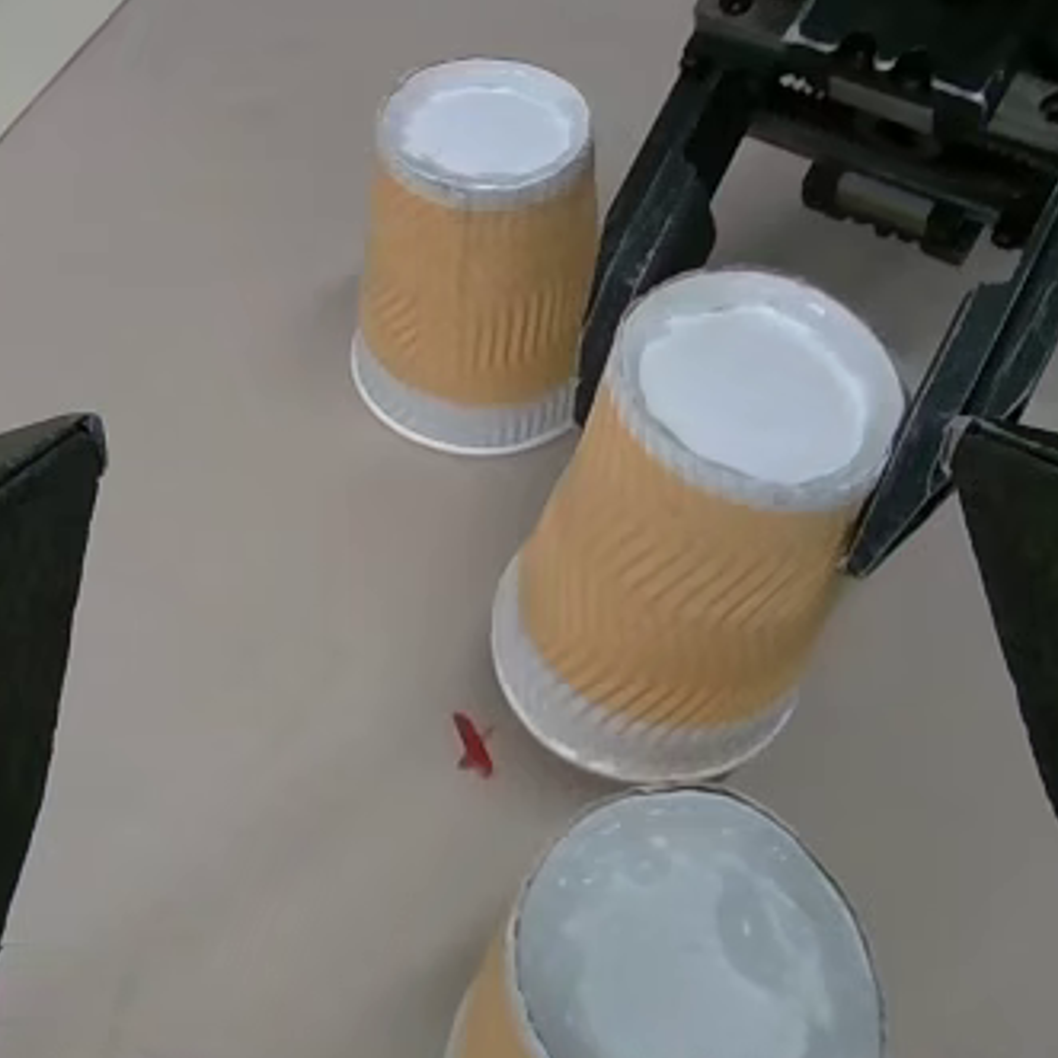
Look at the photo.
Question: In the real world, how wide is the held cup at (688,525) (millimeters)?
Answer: 53

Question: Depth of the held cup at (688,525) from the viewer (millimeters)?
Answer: 215

